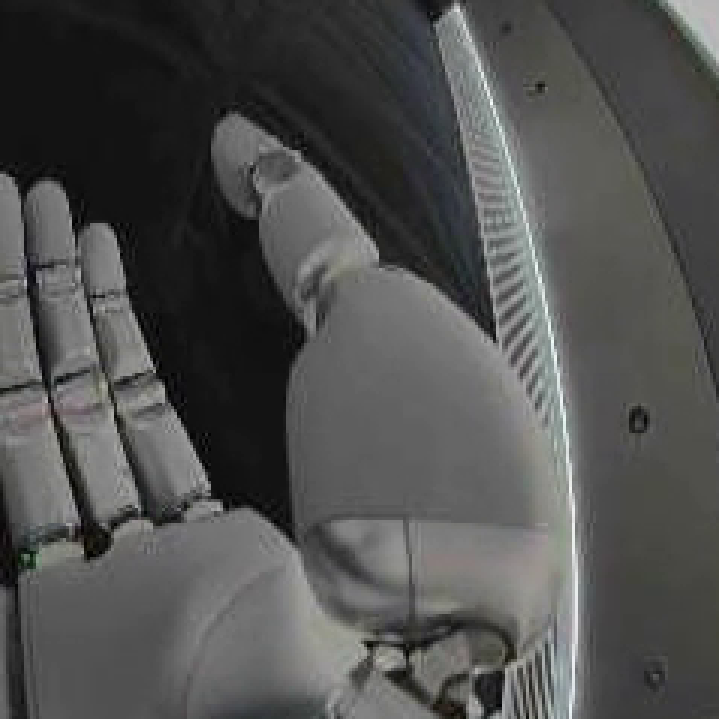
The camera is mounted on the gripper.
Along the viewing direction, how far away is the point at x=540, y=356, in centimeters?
160.3 centimeters
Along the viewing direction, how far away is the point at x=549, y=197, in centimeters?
183.9 centimeters
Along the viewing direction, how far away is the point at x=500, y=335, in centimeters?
168.5 centimeters
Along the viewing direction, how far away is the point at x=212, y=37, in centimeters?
77.0 centimeters
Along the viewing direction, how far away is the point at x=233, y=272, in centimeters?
66.5 centimeters
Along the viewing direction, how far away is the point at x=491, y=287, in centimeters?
180.4 centimeters
